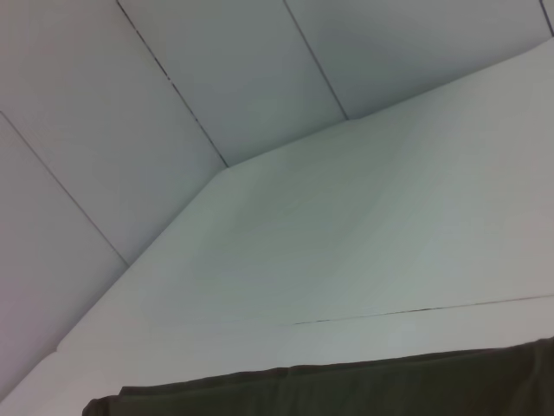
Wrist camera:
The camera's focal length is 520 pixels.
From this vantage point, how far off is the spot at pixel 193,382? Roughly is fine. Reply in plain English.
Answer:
The depth of the spot at pixel 193,382 is 58cm.
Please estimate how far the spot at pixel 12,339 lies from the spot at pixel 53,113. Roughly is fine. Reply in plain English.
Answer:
The distance from the spot at pixel 12,339 to the spot at pixel 53,113 is 43cm.
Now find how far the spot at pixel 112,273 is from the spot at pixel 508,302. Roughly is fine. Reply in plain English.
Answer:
Measured point to point, the spot at pixel 508,302 and the spot at pixel 112,273 are 83cm apart.
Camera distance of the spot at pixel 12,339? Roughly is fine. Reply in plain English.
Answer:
From the lens, the spot at pixel 12,339 is about 90cm away.
